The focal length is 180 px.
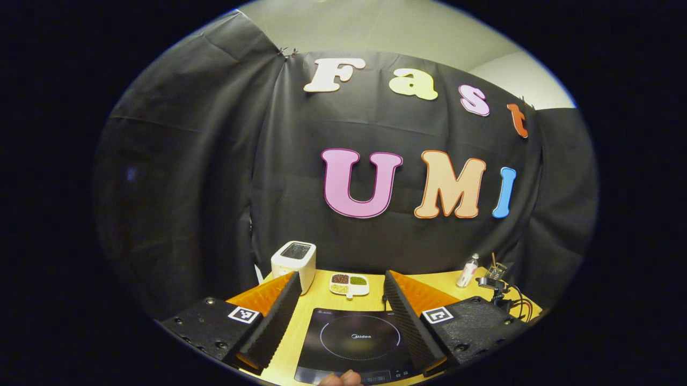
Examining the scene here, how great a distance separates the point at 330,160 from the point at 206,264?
26.63 inches

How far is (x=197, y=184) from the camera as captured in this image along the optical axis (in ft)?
1.33

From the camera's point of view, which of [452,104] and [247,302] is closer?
[247,302]

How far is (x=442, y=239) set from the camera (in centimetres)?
64.8

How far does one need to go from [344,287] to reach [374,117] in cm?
76.0

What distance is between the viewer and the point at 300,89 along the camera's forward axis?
65.0cm

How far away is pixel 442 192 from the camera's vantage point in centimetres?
61.7

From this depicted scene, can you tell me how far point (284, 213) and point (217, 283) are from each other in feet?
1.59

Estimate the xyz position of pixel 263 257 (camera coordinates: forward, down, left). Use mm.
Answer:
(725, 346, 397)

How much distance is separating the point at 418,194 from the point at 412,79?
2.015 feet

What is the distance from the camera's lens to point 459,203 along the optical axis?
61.8 centimetres

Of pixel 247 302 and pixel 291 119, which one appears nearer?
pixel 247 302

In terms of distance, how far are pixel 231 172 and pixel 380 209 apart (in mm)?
620

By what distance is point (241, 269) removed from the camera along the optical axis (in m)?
0.62

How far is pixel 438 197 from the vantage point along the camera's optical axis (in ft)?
2.05

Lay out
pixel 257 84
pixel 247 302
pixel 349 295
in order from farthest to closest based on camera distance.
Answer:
pixel 257 84 → pixel 349 295 → pixel 247 302

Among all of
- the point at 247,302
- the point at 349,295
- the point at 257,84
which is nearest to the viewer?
the point at 247,302

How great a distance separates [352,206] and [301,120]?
474 mm

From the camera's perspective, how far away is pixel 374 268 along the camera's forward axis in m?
0.71

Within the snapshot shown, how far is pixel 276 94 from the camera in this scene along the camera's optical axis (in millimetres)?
661

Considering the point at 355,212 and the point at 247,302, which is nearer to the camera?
the point at 247,302

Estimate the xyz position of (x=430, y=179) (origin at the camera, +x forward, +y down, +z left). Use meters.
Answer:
(0.617, -0.070, -0.342)

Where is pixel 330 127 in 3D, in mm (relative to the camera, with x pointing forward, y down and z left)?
(655, -319, 55)
